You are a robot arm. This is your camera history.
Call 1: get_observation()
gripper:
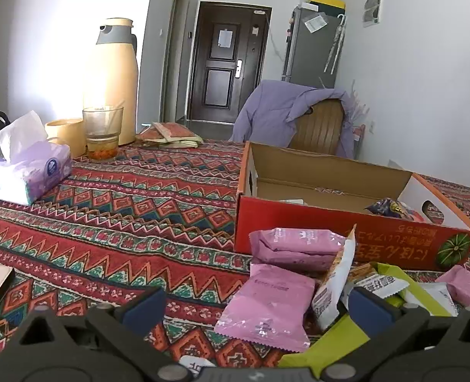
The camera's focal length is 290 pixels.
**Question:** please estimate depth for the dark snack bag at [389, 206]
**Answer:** approx. 39.0 centimeters

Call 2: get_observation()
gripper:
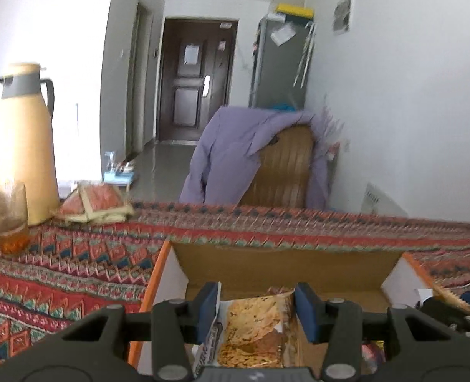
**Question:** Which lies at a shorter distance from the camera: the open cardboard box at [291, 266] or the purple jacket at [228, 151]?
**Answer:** the open cardboard box

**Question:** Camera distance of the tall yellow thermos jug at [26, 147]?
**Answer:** approx. 42.8 centimeters

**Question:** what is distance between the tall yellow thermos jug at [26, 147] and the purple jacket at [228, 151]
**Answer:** approx. 80.1 centimeters

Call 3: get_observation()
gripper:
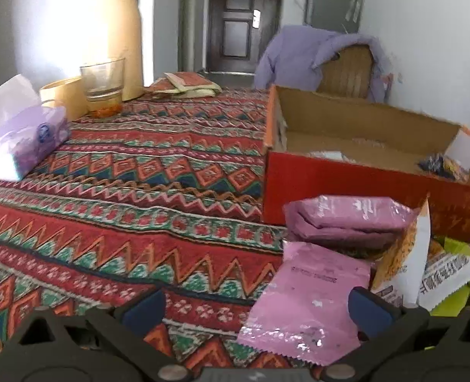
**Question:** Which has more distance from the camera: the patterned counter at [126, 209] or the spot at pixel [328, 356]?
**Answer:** the patterned counter at [126, 209]

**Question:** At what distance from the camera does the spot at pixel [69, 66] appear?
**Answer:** approx. 249.1 centimeters

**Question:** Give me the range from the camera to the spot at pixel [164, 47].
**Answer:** approx. 272.5 centimeters

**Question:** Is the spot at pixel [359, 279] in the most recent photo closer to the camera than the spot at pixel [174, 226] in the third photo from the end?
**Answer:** yep

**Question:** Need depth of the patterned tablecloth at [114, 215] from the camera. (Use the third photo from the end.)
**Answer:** approx. 35.7 centimeters

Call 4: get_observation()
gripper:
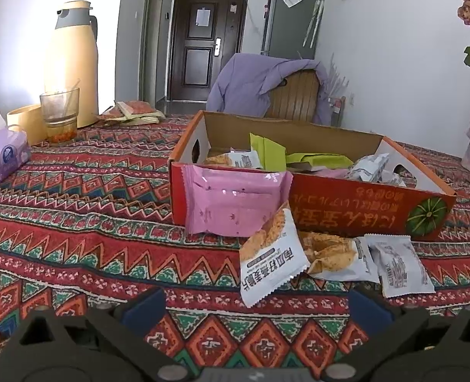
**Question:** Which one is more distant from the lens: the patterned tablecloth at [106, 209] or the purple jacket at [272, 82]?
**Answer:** the purple jacket

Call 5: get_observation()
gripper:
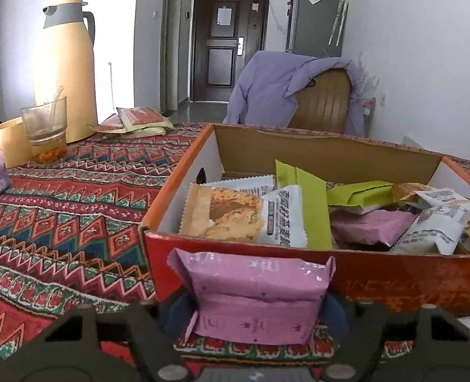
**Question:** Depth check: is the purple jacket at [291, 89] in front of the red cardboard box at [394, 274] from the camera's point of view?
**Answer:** nope

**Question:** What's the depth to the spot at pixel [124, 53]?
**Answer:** approx. 233.2 centimeters

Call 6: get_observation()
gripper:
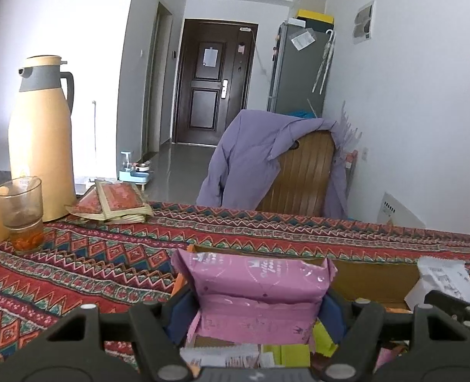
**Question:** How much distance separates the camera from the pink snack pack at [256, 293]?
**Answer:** approx. 12.3 centimeters

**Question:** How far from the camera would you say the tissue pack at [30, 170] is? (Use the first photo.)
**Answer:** approx. 34.4 centimeters

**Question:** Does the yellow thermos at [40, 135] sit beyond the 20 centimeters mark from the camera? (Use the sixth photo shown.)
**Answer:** yep

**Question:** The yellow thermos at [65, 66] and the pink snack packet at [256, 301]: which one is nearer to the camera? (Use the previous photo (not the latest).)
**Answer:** the pink snack packet

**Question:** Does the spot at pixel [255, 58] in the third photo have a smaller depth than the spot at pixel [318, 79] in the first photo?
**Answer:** nope

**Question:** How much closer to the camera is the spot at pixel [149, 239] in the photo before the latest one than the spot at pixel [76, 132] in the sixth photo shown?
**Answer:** 232.0 centimeters

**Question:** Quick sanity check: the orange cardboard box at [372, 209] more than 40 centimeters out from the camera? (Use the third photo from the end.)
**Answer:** nope

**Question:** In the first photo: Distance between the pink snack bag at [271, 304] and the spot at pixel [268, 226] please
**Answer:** approx. 9.4 centimeters

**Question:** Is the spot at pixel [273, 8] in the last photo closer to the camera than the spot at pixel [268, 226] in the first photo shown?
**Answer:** nope

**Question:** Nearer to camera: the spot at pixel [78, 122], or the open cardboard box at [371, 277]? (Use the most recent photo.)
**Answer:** the open cardboard box at [371, 277]

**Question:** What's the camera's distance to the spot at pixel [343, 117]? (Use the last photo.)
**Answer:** approx. 226.7 centimeters

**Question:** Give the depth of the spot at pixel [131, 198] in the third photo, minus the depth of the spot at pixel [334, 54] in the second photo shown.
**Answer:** -184.0 centimeters

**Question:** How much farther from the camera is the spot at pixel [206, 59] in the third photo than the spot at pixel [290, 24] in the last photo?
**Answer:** 183.5 centimeters

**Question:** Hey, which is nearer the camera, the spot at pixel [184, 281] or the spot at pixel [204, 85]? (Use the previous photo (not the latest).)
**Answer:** the spot at pixel [184, 281]

